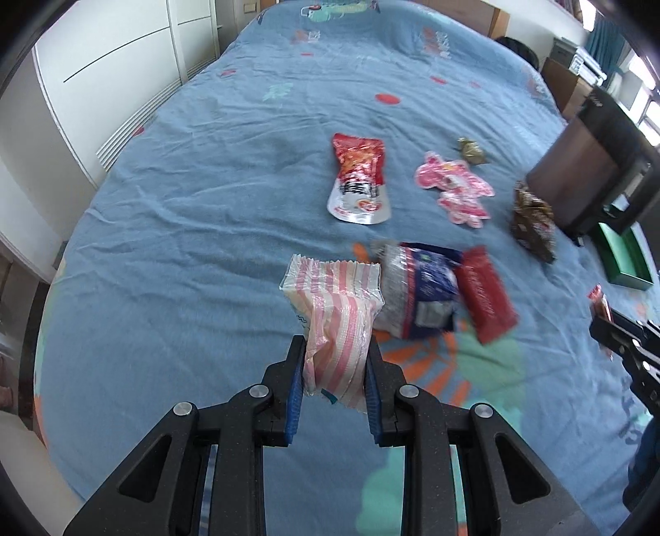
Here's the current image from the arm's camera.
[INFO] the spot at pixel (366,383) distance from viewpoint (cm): 9.1
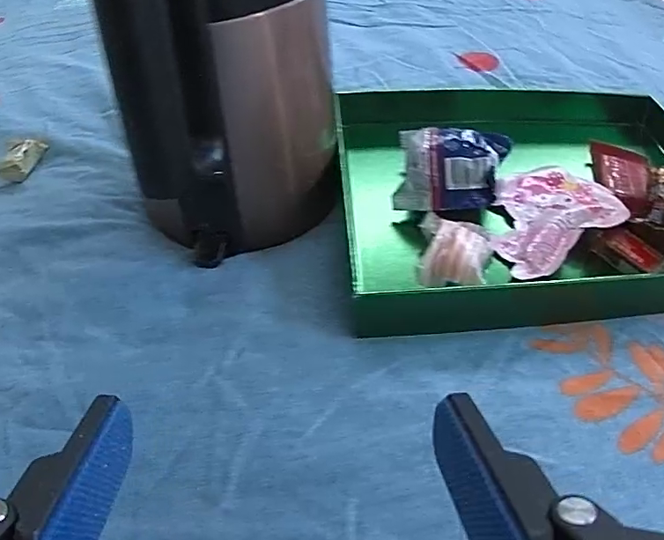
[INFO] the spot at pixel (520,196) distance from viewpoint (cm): 35.8
